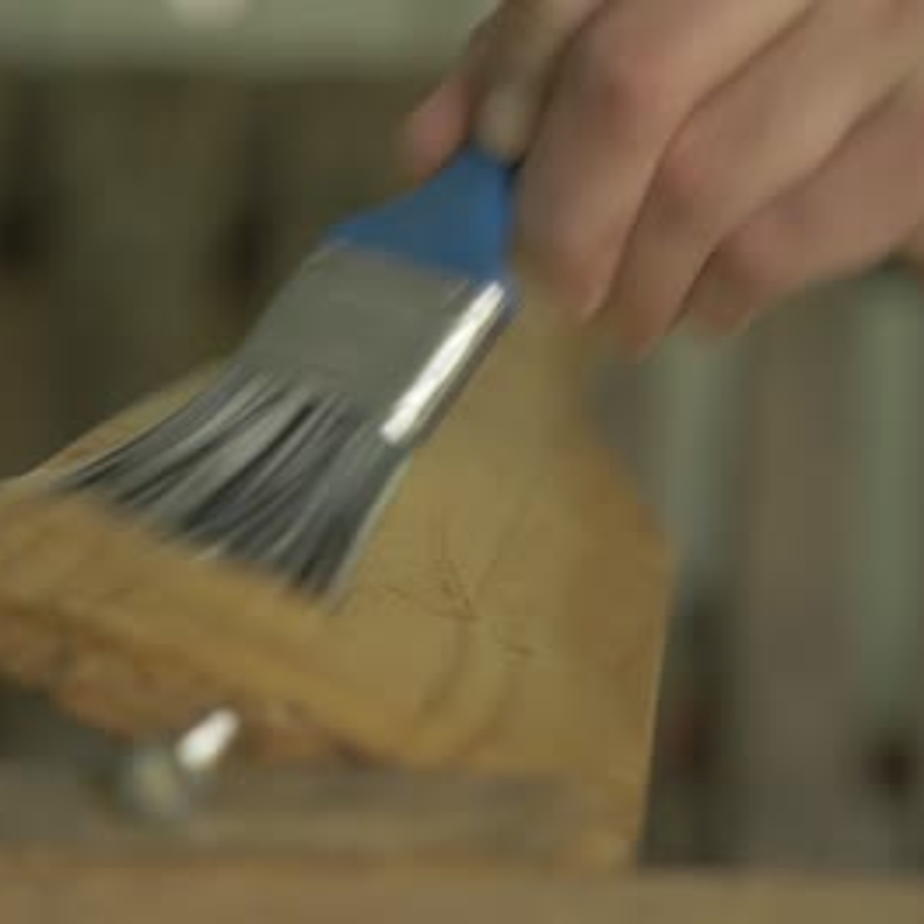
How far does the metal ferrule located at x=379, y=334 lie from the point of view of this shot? 25.8 inches
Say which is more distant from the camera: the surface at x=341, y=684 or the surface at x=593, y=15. the surface at x=593, y=15
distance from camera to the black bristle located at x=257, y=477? 24.8 inches
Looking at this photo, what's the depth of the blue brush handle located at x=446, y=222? 26.6 inches
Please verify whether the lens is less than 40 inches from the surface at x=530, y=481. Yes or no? yes
